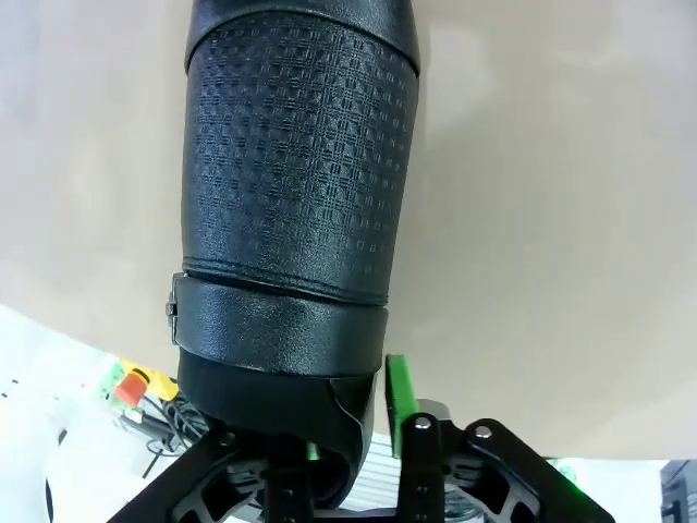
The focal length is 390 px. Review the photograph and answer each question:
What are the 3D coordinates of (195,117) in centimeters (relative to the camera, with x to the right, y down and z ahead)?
(-4.4, -4.4, 10.3)

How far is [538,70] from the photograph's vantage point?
0.396 ft

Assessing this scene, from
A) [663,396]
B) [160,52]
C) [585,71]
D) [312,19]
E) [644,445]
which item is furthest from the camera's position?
[644,445]

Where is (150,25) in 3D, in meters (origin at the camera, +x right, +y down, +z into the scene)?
(-0.089, -0.110, 0.140)

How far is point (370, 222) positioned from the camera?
0.344ft

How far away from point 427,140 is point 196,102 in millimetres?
87

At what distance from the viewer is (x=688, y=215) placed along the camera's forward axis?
130 millimetres

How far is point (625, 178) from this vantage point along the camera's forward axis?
133 mm

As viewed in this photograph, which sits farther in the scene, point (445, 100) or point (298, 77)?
point (445, 100)

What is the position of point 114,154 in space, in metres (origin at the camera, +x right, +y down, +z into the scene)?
(-0.127, -0.063, 0.184)

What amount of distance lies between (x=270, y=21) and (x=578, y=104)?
11.3cm

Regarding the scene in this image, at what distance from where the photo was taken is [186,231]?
10.7 centimetres

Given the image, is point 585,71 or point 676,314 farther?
point 676,314

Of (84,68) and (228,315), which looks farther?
(84,68)

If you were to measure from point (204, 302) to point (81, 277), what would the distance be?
0.739ft

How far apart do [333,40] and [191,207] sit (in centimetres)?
6.0

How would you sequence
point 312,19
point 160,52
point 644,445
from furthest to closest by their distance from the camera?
point 644,445
point 160,52
point 312,19

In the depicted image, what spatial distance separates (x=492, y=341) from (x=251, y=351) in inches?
5.66

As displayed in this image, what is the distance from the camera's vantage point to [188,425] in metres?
0.568

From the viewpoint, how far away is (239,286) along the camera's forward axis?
3.84 inches

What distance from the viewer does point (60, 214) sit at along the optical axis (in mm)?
222

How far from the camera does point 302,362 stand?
9.7 centimetres

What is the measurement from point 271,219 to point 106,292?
225mm
